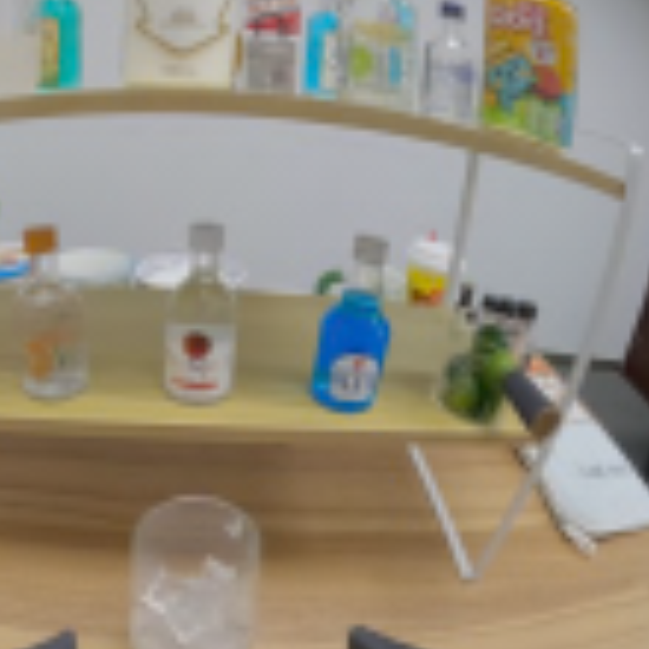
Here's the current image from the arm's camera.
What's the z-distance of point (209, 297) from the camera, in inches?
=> Roughly 10.2in.
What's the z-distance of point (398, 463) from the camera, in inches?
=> Roughly 20.5in.
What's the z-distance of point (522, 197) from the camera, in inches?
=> Roughly 89.4in.
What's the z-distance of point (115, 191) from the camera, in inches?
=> Roughly 74.2in.
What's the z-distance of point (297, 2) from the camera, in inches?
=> Roughly 68.0in.
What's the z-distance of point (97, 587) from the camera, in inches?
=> Roughly 12.4in.
